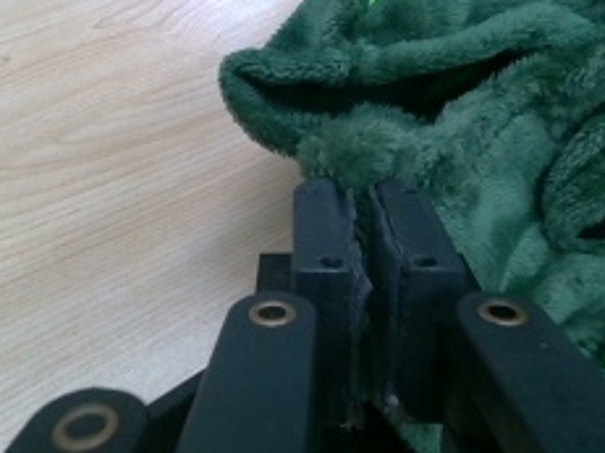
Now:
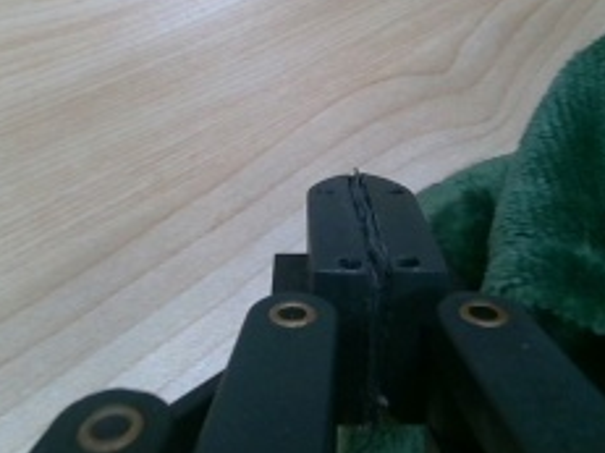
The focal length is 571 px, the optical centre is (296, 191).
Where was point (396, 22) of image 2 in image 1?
hidden
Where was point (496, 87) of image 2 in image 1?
hidden
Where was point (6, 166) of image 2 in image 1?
[118, 269]
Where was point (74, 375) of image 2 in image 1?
out of view
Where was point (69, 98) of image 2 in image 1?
[169, 202]
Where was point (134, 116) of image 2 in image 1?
[228, 220]
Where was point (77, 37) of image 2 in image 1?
[174, 142]
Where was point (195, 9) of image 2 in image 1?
hidden
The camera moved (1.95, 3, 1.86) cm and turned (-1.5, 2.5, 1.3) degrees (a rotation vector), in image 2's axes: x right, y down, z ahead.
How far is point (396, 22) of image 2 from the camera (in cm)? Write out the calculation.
In image 1: hidden, so can't triangulate
Estimated depth ≈ 22.1 cm
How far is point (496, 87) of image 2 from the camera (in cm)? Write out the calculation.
In image 1: hidden, so can't triangulate
Estimated depth ≈ 21.0 cm
